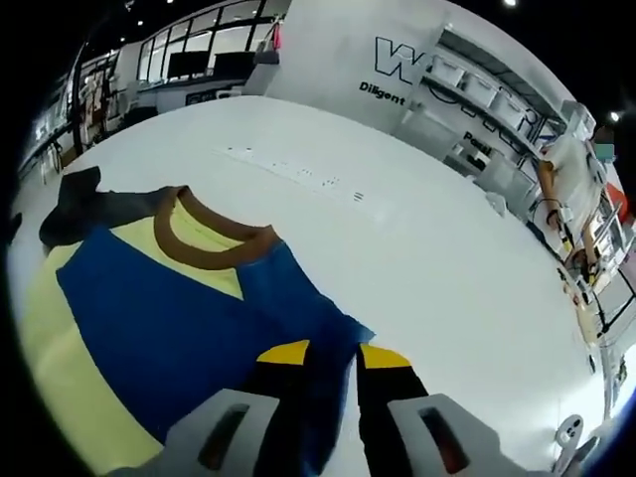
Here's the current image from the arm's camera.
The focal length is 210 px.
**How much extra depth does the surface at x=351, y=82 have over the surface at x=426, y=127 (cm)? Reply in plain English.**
How much farther the surface at x=351, y=82 is than the surface at x=426, y=127 from the camera: 46 centimeters.

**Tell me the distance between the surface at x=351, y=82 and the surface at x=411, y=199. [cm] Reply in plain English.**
The distance from the surface at x=351, y=82 to the surface at x=411, y=199 is 231 centimeters.

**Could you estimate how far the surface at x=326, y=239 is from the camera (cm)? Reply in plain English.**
From where the picture was taken, the surface at x=326, y=239 is about 21 centimeters away.

